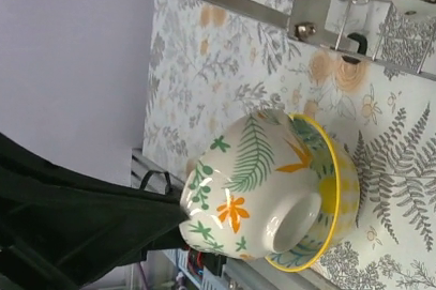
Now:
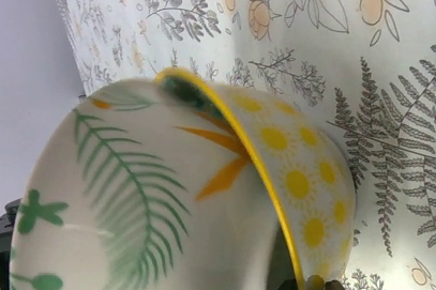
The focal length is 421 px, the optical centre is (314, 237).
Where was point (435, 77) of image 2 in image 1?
[389, 139]
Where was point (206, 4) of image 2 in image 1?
[279, 99]
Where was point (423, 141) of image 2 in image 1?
[381, 166]
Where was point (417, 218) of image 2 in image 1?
[373, 204]
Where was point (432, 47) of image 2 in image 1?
[389, 127]
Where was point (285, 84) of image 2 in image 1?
hidden
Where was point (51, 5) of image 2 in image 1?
[139, 85]
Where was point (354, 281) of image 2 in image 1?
[334, 249]
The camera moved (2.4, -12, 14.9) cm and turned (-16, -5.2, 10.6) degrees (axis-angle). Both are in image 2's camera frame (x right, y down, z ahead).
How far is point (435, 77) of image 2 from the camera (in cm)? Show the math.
In image 1: (389, 139)
Lens distortion: small
Corrected for the turn = (389, 139) rotated by (16, 5.2, -10.6) degrees = (407, -19)
Shift in y = -19 − 77 = -96 px
Pixels from centre = -19 − 237 = -256 px
Depth = (focal length × move down − pixels from centre × move ahead) ÷ shift = (421 × (-12) − (-256) × 14.9) ÷ (-96) = (-5052 − (-3814.4)) ÷ (-96) = -1237.6 ÷ (-96) = 12.9 cm
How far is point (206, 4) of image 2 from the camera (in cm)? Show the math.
In image 1: (279, 99)
Lens distortion: small
Corrected for the turn = (279, 99) rotated by (16, 5.2, -10.6) degrees = (275, -39)
Shift in x = 275 − 206 = 69 px
Pixels from centre = 275 − 314 = -39 px
Depth = (focal length × move right − pixels from centre × move ahead) ÷ shift = (421 × 2.4 − (-39) × 14.9) ÷ 69 = (1010.4 − (-581.1)) ÷ 69 = 1591.5 ÷ 69 = 23.1 cm
